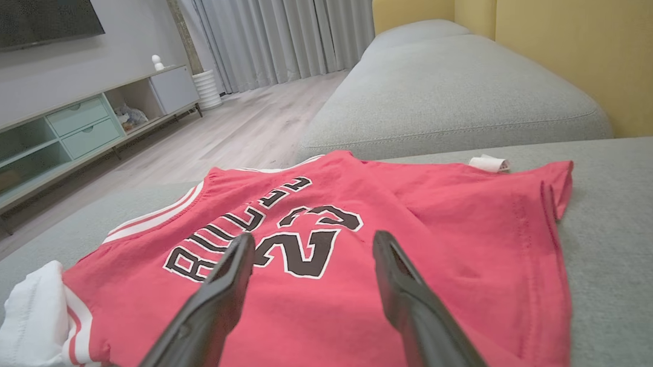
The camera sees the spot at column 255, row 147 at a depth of 179.5 centimetres.
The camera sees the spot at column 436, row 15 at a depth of 244.0 centimetres.
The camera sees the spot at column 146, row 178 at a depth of 173.8 centimetres.
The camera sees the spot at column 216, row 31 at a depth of 369.5 centimetres.
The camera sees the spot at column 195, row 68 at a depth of 327.5 centimetres.
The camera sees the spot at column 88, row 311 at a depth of 20.7 centimetres.
